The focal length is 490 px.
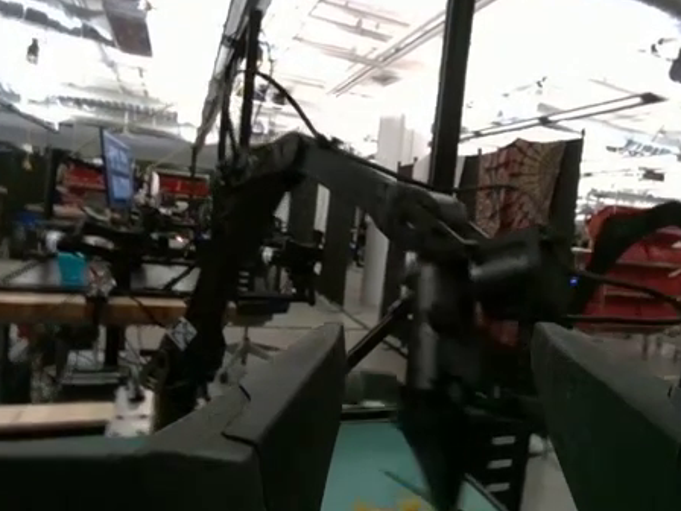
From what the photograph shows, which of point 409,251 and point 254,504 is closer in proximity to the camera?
point 254,504

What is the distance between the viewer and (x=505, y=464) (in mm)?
838

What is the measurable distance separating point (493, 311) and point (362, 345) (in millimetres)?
403

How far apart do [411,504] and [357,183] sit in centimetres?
38.0

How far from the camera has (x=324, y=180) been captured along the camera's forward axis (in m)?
0.521

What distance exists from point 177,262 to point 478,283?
182.0cm

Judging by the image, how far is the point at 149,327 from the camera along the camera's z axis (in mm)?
1595

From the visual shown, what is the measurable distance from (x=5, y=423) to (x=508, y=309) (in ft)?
2.276

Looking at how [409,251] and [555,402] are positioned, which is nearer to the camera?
[555,402]

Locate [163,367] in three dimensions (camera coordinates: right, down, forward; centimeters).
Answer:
(-23.4, 15.0, 68.6)

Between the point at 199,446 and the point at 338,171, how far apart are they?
1.507ft

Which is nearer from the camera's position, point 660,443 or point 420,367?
point 660,443

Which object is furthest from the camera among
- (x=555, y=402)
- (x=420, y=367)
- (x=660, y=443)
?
(x=420, y=367)

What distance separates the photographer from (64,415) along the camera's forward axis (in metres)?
0.746

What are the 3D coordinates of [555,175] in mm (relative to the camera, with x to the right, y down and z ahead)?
(1171, -436, 2564)

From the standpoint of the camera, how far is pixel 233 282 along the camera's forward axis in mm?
671

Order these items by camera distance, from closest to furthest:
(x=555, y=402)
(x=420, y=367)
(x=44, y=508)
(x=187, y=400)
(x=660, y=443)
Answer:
(x=44, y=508) → (x=660, y=443) → (x=555, y=402) → (x=420, y=367) → (x=187, y=400)

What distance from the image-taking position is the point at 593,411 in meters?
0.074

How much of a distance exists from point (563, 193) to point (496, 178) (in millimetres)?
492

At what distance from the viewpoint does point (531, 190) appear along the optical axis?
267.4 cm

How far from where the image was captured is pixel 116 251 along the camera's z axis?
5.457 ft

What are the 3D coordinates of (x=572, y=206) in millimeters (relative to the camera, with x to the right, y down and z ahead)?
(1230, -264, 2486)

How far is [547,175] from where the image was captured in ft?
8.564
